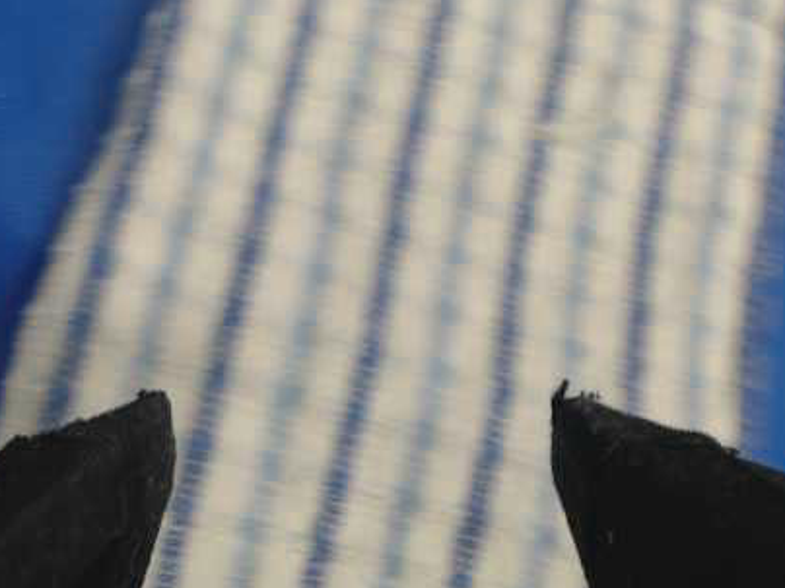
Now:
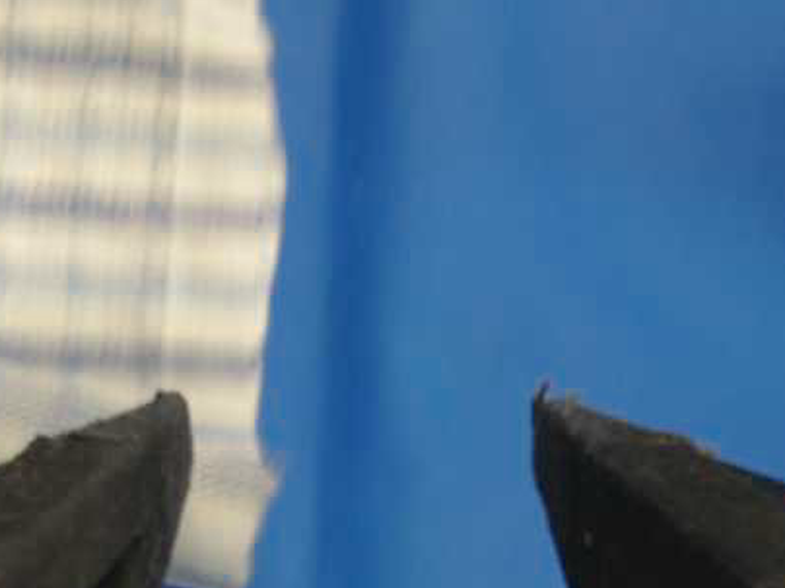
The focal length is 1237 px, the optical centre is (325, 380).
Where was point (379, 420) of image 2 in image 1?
out of view
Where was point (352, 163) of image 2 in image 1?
out of view
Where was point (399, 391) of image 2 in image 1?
out of view
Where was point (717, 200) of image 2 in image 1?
out of view
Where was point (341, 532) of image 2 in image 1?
out of view
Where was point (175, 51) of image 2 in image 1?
out of view
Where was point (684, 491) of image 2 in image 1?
on the gripper
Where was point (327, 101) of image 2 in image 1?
out of view
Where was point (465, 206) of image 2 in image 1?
out of view
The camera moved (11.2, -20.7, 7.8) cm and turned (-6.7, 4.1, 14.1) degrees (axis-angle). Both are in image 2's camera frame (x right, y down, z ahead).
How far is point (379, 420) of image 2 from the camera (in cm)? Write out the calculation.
Match in image 1: out of view, so can't triangulate
Depth by eye ≈ 23.4 cm
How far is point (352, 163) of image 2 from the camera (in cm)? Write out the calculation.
Match in image 1: out of view, so can't triangulate
Depth by eye ≈ 24.0 cm
